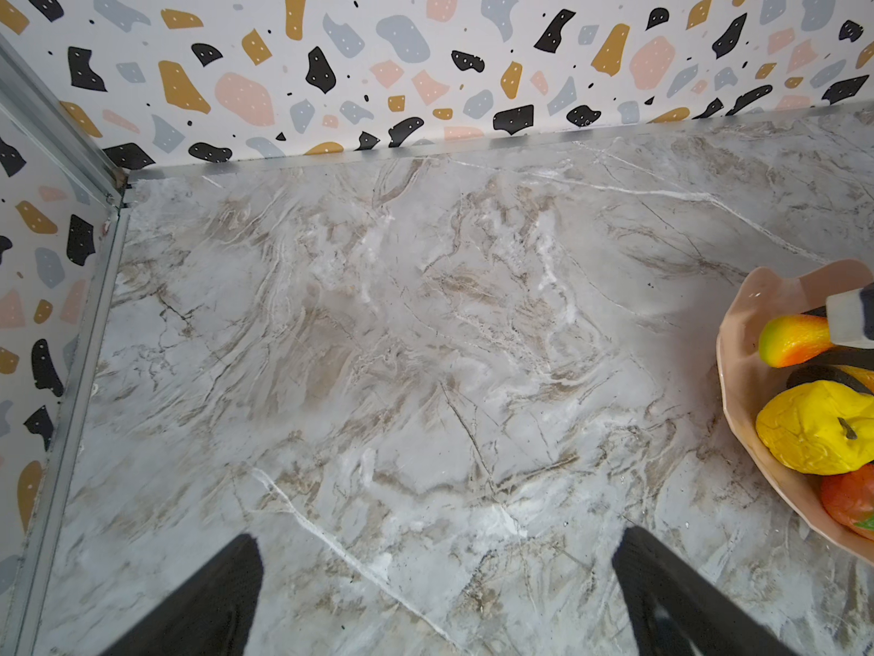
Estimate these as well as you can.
The arm's lateral step to align the jaws with the yellow fruit is 28.5 centimetres to the right.
The separation between the fingertips and the fruit bowl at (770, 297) measures 41.0 centimetres.
Looking down the gripper's axis, the fingertips are behind the yellow fruit by 15.1 centimetres.
